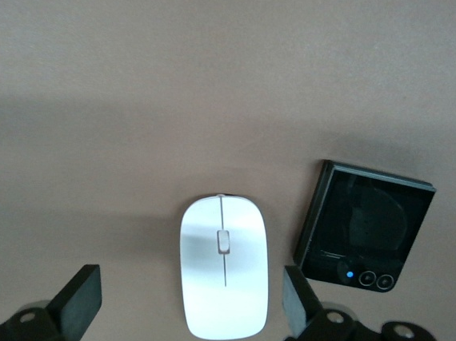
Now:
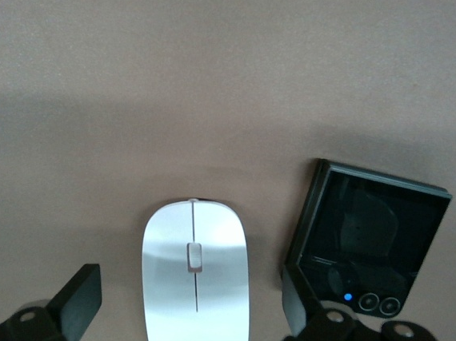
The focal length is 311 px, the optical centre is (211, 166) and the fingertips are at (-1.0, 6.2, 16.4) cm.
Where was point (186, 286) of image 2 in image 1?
[216, 267]
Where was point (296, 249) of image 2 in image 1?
[305, 239]
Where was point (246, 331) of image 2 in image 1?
[265, 302]
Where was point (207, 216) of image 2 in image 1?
[233, 209]
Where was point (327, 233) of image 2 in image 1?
[332, 225]
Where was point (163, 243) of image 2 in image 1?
[197, 232]
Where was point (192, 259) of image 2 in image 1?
[221, 243]
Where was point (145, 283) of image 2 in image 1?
[182, 264]
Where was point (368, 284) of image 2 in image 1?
[367, 264]
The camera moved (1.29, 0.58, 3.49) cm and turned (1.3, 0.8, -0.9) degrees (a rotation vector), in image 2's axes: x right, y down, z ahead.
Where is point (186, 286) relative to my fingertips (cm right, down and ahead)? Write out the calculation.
Match in image 1: (216, 267)
Lens distortion: small
Corrected for the turn = (216, 267) rotated by (-1.3, -0.8, 0.9) degrees = (210, 275)
Shift in x = 210 − 186 = 24 px
Pixels from centre = 210 − 211 = -1 px
Depth = (focal length × move right − pixels from centre × move ahead) / shift = (311 × 1.29 − (-1) × 3.49) / 24 = (401.19 − (-3.49)) / 24 = 404.68 / 24 = 16.9 cm
Right of the camera = (x − centre x) × depth / focal length = (186 − 211) × 16.9 / 311 = -1.4 cm
Down from the camera = (y − centre y) × depth / focal length = (286 − 166) × 16.9 / 311 = 6.5 cm
Offset = (right, down, depth) − fingertips = (-1.4, 6.5, 16.9) − (-1.0, 6.2, 16.4) = (-0.4, 0.3, 0.5) cm
Between the fingers? yes
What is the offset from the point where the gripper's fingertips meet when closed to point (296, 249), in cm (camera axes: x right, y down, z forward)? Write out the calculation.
Match in image 1: (305, 239)
Lens distortion: small
Corrected for the turn = (305, 239) rotated by (-1.3, -0.8, 0.9) degrees = (300, 248)
Shift in x = 300 − 296 = 4 px, too small to triangulate
Depth ≈ 17.1 cm
Right of the camera = (x − centre x) × depth / focal length = (296 − 211) × 17.1 / 311 = 4.7 cm
Down from the camera = (y − centre y) × depth / focal length = (249 − 166) × 17.1 / 311 = 4.6 cm
Offset = (right, down, depth) − fingertips = (4.7, 4.6, 17.1) − (-1.0, 6.2, 16.4) = (5.7, -1.6, 0.7) cm
Between the fingers? no
